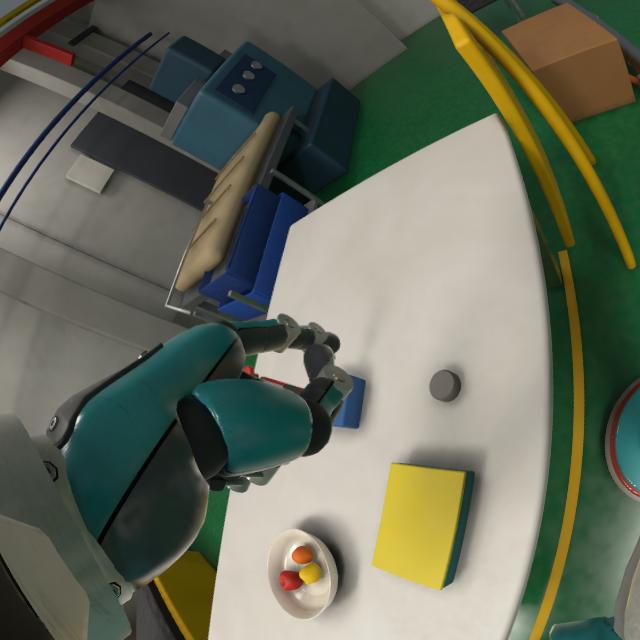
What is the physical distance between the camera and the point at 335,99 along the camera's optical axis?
2.748m

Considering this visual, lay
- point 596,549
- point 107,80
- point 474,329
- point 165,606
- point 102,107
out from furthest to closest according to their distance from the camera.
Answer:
1. point 107,80
2. point 102,107
3. point 165,606
4. point 596,549
5. point 474,329

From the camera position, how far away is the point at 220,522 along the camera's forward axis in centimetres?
222.7

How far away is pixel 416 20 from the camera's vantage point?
2687 millimetres

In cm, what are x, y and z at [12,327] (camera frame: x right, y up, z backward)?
(-300.1, -7.3, -215.1)

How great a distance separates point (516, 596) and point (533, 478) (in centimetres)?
17.3

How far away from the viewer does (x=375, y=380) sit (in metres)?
0.615

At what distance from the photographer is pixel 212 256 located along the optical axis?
6.112 ft

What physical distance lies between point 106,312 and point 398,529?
3003mm

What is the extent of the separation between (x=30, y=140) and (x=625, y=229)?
5112 millimetres

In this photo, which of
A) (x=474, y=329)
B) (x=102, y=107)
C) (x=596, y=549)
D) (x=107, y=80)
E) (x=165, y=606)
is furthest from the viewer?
(x=107, y=80)

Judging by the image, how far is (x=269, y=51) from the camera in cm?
307.6

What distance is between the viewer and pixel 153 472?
0.132 ft

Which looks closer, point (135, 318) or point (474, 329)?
point (474, 329)

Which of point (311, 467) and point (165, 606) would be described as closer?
point (311, 467)

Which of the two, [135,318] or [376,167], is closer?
[376,167]

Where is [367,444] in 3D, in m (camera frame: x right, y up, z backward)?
(0.088, -0.232, -0.569)

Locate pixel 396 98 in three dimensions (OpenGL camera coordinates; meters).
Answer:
(0.722, 2.090, -2.506)

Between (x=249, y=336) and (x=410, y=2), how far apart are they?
15.273 feet

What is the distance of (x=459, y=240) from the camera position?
57.0cm

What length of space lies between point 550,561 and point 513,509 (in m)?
0.819

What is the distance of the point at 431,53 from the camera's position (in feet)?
7.681

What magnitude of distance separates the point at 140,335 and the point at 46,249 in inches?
57.84
